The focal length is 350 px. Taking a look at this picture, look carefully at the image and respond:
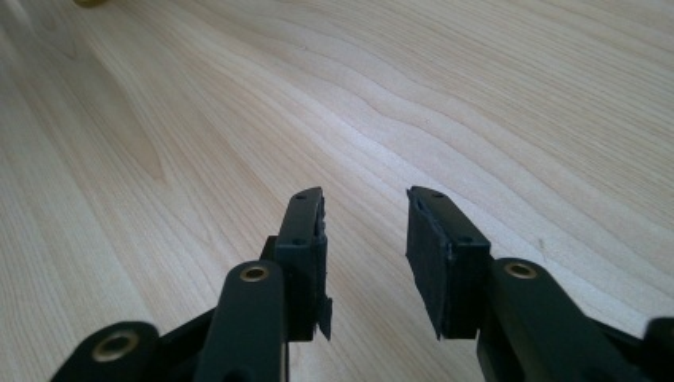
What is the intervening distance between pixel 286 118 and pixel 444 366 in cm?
13.9

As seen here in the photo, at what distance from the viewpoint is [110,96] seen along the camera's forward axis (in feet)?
0.718

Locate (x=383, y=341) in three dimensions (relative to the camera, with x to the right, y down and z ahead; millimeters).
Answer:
(19, 58, 134)

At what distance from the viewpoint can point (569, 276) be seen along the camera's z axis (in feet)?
0.441

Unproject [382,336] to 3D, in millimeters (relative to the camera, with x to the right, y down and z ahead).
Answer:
(18, 56, 134)

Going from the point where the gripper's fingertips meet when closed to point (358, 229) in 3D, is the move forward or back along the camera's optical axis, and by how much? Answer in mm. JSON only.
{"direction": "forward", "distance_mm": 43}

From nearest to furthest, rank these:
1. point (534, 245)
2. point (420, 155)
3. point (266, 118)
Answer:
point (534, 245), point (420, 155), point (266, 118)

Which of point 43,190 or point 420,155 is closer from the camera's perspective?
point 420,155

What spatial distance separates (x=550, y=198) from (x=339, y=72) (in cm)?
12.5

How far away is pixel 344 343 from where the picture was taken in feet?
0.444

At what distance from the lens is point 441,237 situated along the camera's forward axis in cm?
7.7

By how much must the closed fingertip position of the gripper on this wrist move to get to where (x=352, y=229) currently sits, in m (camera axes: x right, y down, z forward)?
(-0.002, 0.009, 0.043)

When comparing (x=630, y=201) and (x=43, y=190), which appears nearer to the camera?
(x=630, y=201)

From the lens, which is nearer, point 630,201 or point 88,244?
point 630,201

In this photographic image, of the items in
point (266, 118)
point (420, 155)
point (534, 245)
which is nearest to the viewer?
point (534, 245)

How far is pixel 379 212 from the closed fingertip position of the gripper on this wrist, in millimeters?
46

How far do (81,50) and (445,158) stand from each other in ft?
0.856

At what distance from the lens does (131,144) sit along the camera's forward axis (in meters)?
0.198

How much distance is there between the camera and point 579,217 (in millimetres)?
144

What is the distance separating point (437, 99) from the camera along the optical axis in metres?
0.179

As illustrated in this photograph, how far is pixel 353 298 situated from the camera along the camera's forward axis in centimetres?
14.3

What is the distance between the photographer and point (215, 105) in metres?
0.201

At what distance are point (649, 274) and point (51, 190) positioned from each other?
28.8 cm

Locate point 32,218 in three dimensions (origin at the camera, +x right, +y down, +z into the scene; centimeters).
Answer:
(-16.5, 1.5, 18.6)

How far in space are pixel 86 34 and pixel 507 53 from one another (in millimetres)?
287

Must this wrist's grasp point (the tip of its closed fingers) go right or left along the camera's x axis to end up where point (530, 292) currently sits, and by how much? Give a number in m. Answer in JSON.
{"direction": "right", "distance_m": 0.027}

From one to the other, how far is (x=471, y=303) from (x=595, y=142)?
0.429ft
